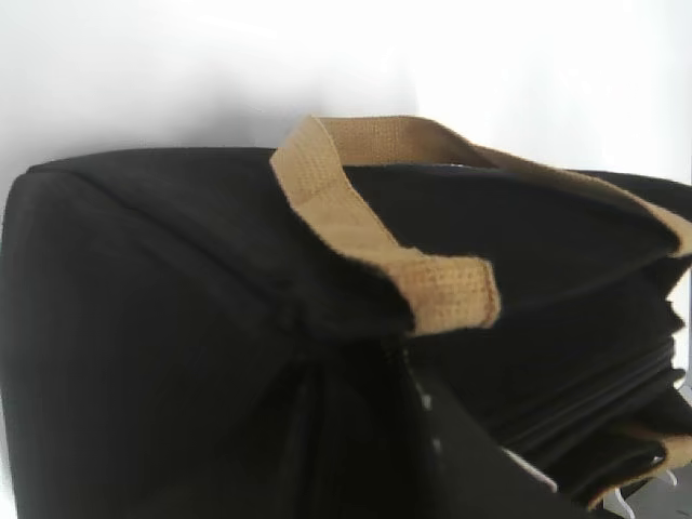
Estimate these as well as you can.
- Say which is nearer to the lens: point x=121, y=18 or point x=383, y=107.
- point x=121, y=18
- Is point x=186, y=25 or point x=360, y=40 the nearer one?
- point x=186, y=25
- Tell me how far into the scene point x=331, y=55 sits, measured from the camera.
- 30.5 cm
